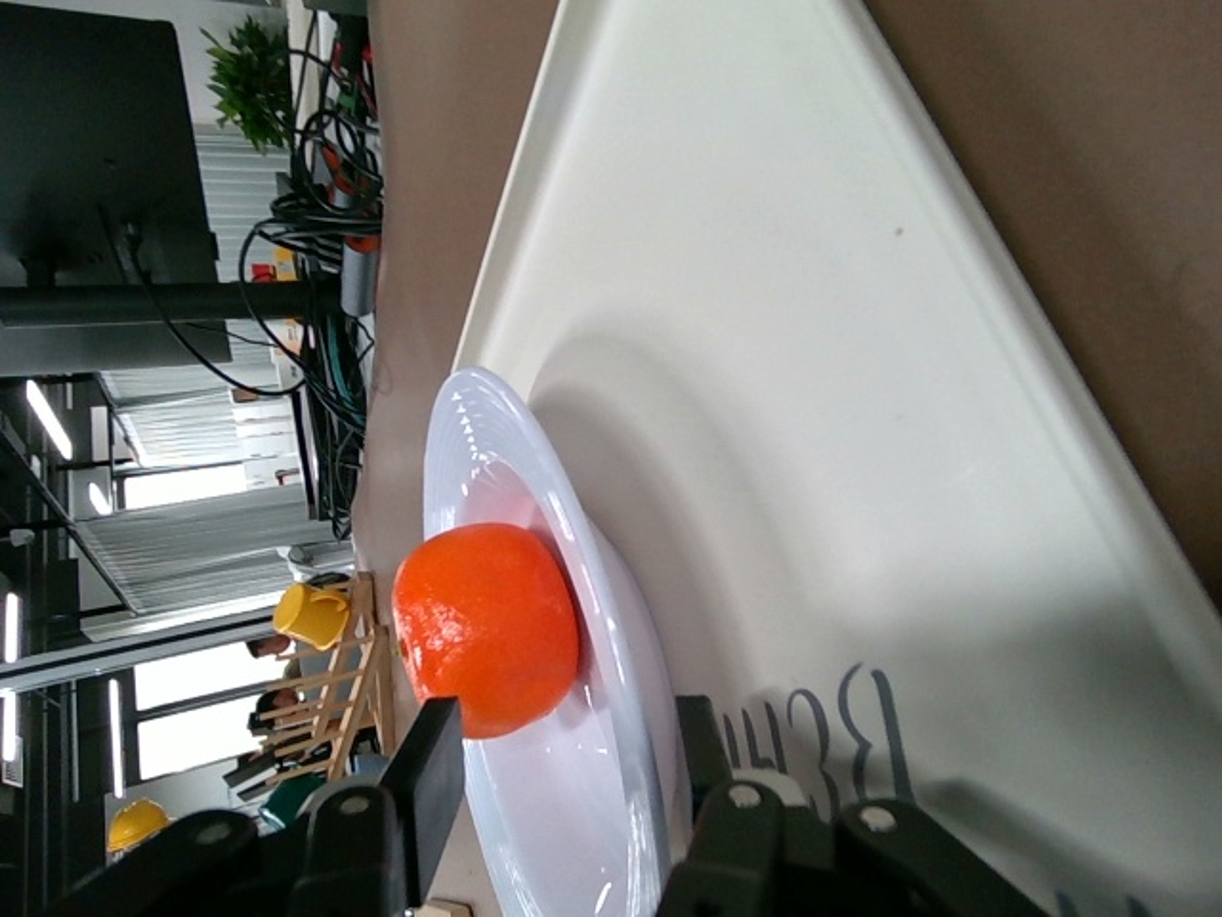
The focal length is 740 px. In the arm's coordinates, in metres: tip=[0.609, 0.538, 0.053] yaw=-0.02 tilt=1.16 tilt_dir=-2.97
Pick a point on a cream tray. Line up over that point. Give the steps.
Cream tray: pixel (821, 383)
Going straight down, the gripper lands at: (739, 680)
Offset right in the picture ≈ 0.022 m
Offset up in the picture ≈ 0.077 m
Picture right, in the arm's axes = (cos(yaw), sin(yaw)) = (cos(-0.02), sin(-0.02)) = (1.000, -0.020)
Picture up, in the arm's axes = (-sin(yaw), cos(yaw)) = (0.020, 1.000)
Move = offset right * picture right + offset up * picture up = 0.022 * (1.000, -0.020) + 0.077 * (0.020, 1.000) = (0.024, 0.077) m
Goal = tip + move = (0.609, 0.538) + (0.024, 0.077) = (0.633, 0.615) m
Distance to move = sqrt(0.024^2 + 0.077^2) = 0.081 m
Lined up before the move (within 0.02 m)? 0.081 >= 0.02, so no
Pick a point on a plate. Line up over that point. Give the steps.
Plate: pixel (615, 660)
Going straight down, the gripper lands at: (739, 680)
Offset right in the picture ≈ 0.002 m
Offset up in the picture ≈ 0.016 m
Picture right, in the arm's axes = (cos(yaw), sin(yaw)) = (cos(-0.02), sin(-0.02)) = (1.000, -0.020)
Picture up, in the arm's axes = (-sin(yaw), cos(yaw)) = (0.020, 1.000)
Move = offset right * picture right + offset up * picture up = 0.002 * (1.000, -0.020) + 0.016 * (0.020, 1.000) = (0.002, 0.016) m
Goal = tip + move = (0.609, 0.538) + (0.002, 0.016) = (0.611, 0.554) m
Distance to move = sqrt(0.002^2 + 0.016^2) = 0.016 m
Lined up before the move (within 0.02 m)? 0.016 < 0.02, so yes
